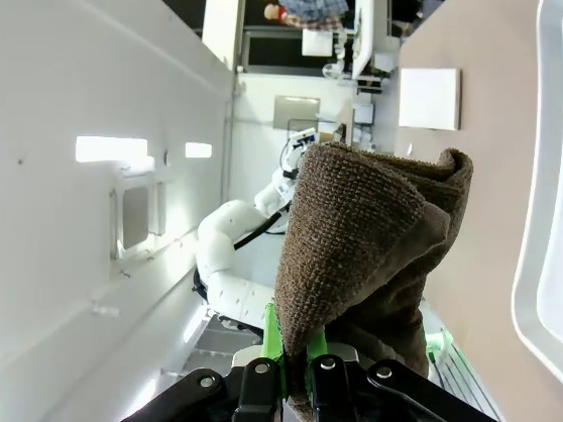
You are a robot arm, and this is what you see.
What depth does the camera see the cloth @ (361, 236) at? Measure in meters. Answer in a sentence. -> The depth is 0.12 m.
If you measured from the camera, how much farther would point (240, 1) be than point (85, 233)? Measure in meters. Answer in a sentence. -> Point (240, 1) sits 3.38 m further back.
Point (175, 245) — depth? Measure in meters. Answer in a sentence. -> The depth is 4.20 m.
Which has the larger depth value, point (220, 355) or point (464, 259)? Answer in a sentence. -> It would be point (220, 355).
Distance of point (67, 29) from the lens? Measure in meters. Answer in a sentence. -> I'd estimate 1.95 m.
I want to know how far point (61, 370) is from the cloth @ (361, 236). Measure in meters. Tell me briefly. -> roughly 2.69 m
